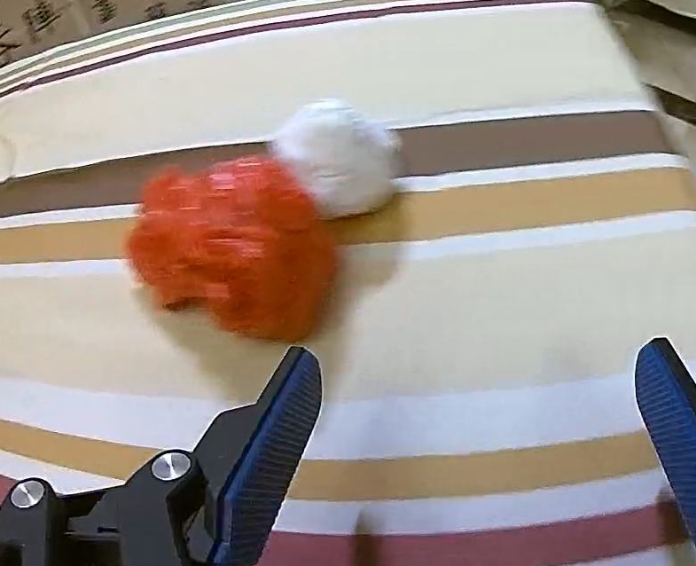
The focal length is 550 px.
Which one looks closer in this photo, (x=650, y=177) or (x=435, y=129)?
(x=650, y=177)

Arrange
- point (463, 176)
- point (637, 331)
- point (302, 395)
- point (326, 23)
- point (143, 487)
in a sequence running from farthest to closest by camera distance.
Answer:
point (326, 23) > point (463, 176) > point (637, 331) > point (302, 395) > point (143, 487)

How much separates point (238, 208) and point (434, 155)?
91 millimetres

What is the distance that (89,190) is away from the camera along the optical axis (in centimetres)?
24.6

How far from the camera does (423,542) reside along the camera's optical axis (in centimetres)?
12.5

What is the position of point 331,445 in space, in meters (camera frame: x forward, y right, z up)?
(0.147, -0.006, -0.045)

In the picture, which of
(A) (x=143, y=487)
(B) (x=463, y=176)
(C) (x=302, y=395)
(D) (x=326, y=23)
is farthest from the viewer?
(D) (x=326, y=23)

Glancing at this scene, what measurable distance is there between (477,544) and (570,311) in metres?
0.074

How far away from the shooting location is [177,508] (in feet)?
0.254

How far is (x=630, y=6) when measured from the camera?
139.7 centimetres

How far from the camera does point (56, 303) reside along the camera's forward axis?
0.672ft

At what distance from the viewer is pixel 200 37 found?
12.98 inches

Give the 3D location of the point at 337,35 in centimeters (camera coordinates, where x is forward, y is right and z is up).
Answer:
(29.2, -1.1, 14.1)

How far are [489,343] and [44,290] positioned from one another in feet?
0.604

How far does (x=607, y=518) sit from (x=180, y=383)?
0.131 metres

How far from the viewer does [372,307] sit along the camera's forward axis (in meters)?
0.171

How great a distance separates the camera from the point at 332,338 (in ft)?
0.552

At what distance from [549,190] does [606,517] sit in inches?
4.61

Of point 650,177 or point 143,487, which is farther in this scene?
point 650,177

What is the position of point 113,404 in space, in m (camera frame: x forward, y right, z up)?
(0.170, -0.081, -0.042)

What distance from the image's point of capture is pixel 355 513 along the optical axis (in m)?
0.134

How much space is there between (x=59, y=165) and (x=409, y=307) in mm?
219

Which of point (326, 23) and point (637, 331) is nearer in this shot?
point (637, 331)
